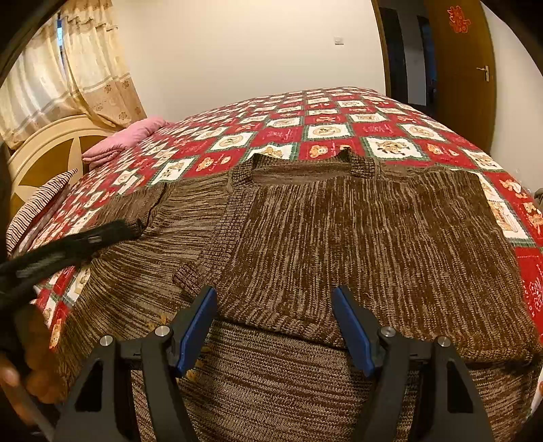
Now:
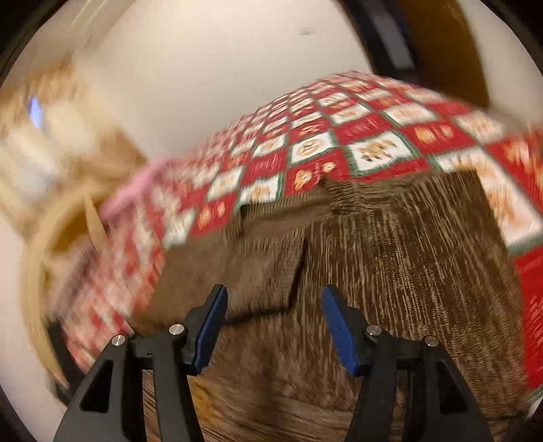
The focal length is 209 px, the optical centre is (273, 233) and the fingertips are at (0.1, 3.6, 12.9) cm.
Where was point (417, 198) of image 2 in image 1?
[432, 180]
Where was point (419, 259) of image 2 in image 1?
[435, 223]
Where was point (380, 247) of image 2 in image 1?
[401, 207]
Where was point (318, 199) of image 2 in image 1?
[339, 163]
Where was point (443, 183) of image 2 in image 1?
[454, 176]
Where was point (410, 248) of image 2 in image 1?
[426, 214]
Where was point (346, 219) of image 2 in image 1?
[369, 182]
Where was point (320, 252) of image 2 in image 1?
[343, 201]
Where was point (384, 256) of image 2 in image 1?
[403, 215]
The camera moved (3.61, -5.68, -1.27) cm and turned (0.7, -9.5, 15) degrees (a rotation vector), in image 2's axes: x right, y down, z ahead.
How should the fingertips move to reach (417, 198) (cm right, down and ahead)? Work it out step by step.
Match in image 1: (432, 180)
Lens distortion: too large to triangulate
Depth ≈ 13.7 cm
Right of the camera ≈ 11.6 cm
Down from the camera ≈ -2.8 cm
Offset = (right, down, depth) - fingertips = (11.6, -2.8, 13.7) - (0.1, 3.6, 12.9) = (11.5, -6.4, 0.8) cm
Between the fingers? no
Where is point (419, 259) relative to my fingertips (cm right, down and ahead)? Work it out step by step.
Match in image 1: (435, 223)
Lens distortion: too large to triangulate
Depth ≈ 11.3 cm
Right of the camera ≈ 9.6 cm
Down from the camera ≈ 1.7 cm
Offset = (right, down, depth) - fingertips = (9.6, 1.7, 11.3) - (0.1, 3.6, 12.9) = (9.5, -1.9, -1.6) cm
Between the fingers? no
